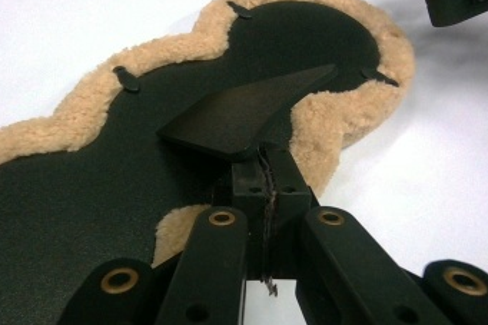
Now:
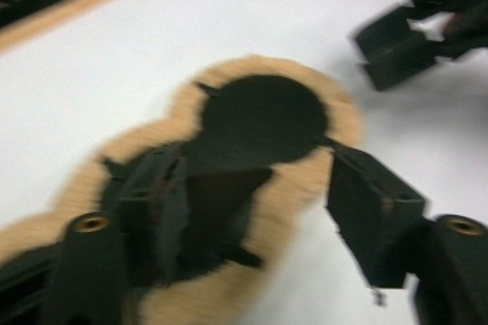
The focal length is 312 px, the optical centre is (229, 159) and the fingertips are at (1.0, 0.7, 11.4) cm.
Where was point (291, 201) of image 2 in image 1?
[335, 131]
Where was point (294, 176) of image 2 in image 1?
[339, 106]
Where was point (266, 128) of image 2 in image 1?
[305, 54]
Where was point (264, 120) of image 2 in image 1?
[302, 47]
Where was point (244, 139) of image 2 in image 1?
[279, 63]
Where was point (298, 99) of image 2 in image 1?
[342, 29]
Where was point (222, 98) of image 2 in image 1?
[253, 19]
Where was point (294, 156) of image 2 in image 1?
[337, 86]
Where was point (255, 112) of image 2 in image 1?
[292, 37]
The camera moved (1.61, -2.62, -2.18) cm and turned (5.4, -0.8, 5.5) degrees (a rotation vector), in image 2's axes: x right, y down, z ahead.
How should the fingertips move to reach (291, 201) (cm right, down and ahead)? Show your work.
Same point in image 1: (335, 131)
Lens distortion: small
Corrected for the turn = (335, 131) rotated by (-5.4, 0.8, -5.5) degrees = (338, 150)
Shift in y = 150 - 201 = -51 px
Pixels from centre = 150 - 159 = -9 px
Depth = (focal length * move down - pixels from centre * move ahead) / shift = (312 * (-2.62) - (-9) * (-2.18)) / (-51) = (-817.44 - 19.62) / (-51) = -837.06 / (-51) = 16.4 cm
Right of the camera = (x - centre x) * depth / focal length = (291 - 229) * 16.4 / 312 = 3.3 cm
Down from the camera = (y - centre y) * depth / focal length = (201 - 159) * 16.4 / 312 = 2.2 cm
From the fingertips = (right, down, depth) - fingertips = (3.3, 2.2, 16.4) - (1.0, 0.7, 11.4) = (2.3, 1.5, 5.0) cm
If I closed now, would that point be between the fingertips? no
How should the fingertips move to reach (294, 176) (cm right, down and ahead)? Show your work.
Same point in image 1: (339, 106)
Lens distortion: small
Corrected for the turn = (339, 106) rotated by (-5.4, 0.8, -5.5) degrees = (338, 125)
Shift in y = 125 - 176 = -51 px
Pixels from centre = 125 - 159 = -34 px
Depth = (focal length * move down - pixels from centre * move ahead) / shift = (312 * (-2.62) - (-34) * (-2.18)) / (-51) = (-817.44 - 74.12) / (-51) = -891.56 / (-51) = 17.5 cm
Right of the camera = (x - centre x) * depth / focal length = (294 - 229) * 17.5 / 312 = 3.6 cm
Down from the camera = (y - centre y) * depth / focal length = (176 - 159) * 17.5 / 312 = 1.0 cm
From the fingertips = (right, down, depth) - fingertips = (3.6, 1.0, 17.5) - (1.0, 0.7, 11.4) = (2.6, 0.3, 6.1) cm
If I closed now, would that point be between the fingertips? no
